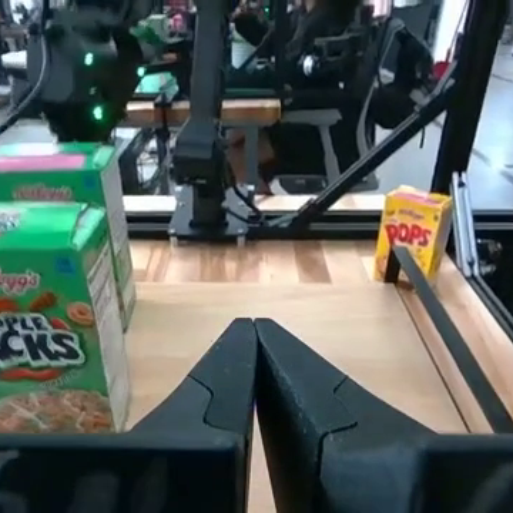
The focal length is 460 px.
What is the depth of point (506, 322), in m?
0.547
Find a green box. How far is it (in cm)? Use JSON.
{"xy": [7, 261], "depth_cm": 17.8}
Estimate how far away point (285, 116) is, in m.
1.879
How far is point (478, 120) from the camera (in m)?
0.631
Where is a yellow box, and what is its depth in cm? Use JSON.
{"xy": [416, 218], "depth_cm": 59.2}
